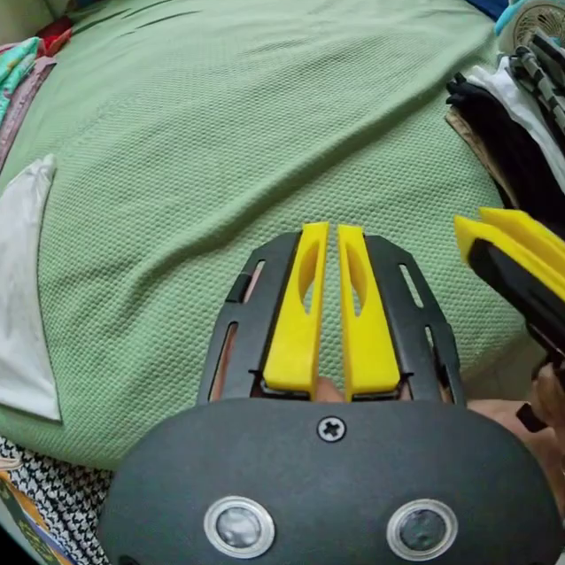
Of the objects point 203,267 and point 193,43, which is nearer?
point 203,267

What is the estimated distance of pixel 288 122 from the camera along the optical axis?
11.01 inches

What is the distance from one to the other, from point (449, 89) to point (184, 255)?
0.476 m

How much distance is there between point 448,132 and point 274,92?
26.7 centimetres

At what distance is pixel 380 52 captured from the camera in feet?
1.004

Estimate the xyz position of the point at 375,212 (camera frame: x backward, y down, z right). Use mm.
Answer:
(-250, -77, 100)

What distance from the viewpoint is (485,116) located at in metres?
0.200

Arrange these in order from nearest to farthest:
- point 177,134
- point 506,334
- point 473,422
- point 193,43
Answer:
point 473,422 < point 506,334 < point 177,134 < point 193,43

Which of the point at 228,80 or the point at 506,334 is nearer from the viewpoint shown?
the point at 506,334

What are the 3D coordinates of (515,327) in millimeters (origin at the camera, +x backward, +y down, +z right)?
(-224, 73, 292)

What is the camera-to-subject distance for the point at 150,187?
10.53 inches

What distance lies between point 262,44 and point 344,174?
0.331 meters

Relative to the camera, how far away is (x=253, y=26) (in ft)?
1.118

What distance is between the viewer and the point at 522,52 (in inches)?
3.89

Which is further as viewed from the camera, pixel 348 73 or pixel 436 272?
pixel 348 73

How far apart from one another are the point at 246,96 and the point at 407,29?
46.0 centimetres

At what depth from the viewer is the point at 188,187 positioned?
0.875ft

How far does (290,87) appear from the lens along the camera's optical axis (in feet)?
0.962

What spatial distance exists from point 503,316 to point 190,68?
0.606 metres

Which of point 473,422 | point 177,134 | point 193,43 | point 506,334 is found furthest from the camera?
point 193,43

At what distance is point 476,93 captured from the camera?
0.189 metres

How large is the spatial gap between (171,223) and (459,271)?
327 mm

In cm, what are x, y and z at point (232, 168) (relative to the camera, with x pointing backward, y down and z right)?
(-26.9, -12.9, -6.2)
